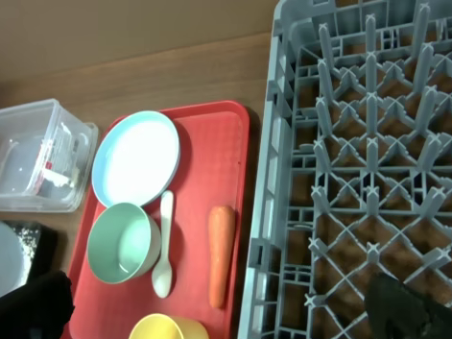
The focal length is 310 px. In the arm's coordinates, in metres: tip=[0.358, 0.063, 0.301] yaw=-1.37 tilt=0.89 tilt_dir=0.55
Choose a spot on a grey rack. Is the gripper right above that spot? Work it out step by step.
Grey rack: at (392, 197)
Spot straight below the gripper: (321, 297)
Error right in the image ≈ 0.089 m
Error up in the image ≈ 0.106 m
Image right, in the arm's axes = (cos(yaw), sin(yaw)) = (cos(-1.37), sin(-1.37)) = (0.199, -0.980)
Image up, in the arm's axes = (-sin(yaw), cos(yaw)) = (0.980, 0.199)
Move = error right × image right + error up × image up = 0.089 × (0.199, -0.980) + 0.106 × (0.980, 0.199) = (0.122, -0.066) m
New position = tip + move = (0.358, 0.063) + (0.122, -0.066) = (0.480, -0.003) m
Distance to move = √(0.122² + (-0.066)²) = 0.139 m
Lined up (within 0.02 m)? 0.139 ≥ 0.02, so no
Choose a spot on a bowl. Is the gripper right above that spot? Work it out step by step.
Bowl: at (123, 246)
Spot straight below the gripper: (321, 297)
Error right in the image ≈ -0.299 m
Error up in the image ≈ 0.078 m
Image right, in the arm's axes = (cos(yaw), sin(yaw)) = (cos(-1.37), sin(-1.37)) = (0.199, -0.980)
Image up, in the arm's axes = (-sin(yaw), cos(yaw)) = (0.980, 0.199)
Move = error right × image right + error up × image up = -0.299 × (0.199, -0.980) + 0.078 × (0.980, 0.199) = (0.017, 0.309) m
New position = tip + move = (0.358, 0.063) + (0.017, 0.309) = (0.375, 0.372) m
Distance to move = √(0.017² + 0.309²) = 0.309 m
Lined up (within 0.02 m)? 0.309 ≥ 0.02, so no
